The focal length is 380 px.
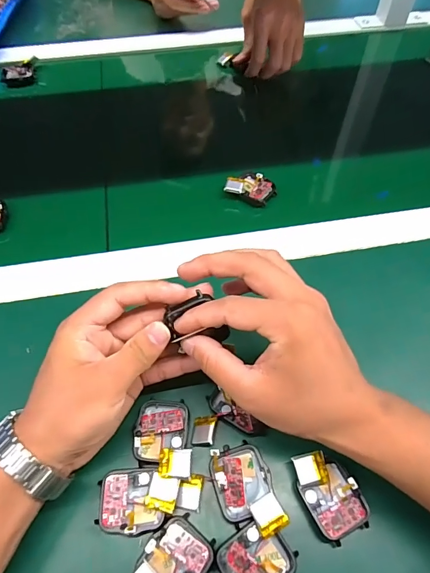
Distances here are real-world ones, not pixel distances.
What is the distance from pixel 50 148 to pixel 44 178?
0.12 meters

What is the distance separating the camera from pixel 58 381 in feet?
0.76

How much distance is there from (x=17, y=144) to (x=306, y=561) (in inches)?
57.32

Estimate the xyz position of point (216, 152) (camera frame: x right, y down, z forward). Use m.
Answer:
(0.005, -0.391, 1.120)

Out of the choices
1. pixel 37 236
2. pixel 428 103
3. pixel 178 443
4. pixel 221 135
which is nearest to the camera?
pixel 178 443

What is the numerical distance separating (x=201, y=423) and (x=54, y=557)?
0.406ft

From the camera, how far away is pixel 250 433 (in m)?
0.28

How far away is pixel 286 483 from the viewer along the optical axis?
271 mm

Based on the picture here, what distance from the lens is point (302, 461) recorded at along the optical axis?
0.862 ft

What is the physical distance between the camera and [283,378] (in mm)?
216

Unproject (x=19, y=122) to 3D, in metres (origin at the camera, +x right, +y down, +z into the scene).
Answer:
(-0.651, -0.545, 1.276)

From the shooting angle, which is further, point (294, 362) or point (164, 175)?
point (164, 175)

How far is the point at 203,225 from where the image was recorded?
95.6cm

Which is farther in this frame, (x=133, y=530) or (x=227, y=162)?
(x=227, y=162)

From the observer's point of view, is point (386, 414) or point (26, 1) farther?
point (26, 1)

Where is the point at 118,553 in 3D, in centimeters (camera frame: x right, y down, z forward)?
(-6.3, 17.4, 24.9)

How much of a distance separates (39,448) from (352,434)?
7.10 inches

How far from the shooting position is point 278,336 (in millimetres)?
214

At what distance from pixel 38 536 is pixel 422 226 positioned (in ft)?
1.41

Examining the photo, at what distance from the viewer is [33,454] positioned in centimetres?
22.3

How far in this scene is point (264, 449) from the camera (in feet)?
0.92

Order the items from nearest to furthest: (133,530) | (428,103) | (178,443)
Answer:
(133,530) → (178,443) → (428,103)

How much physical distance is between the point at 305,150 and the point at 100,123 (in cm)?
74.7
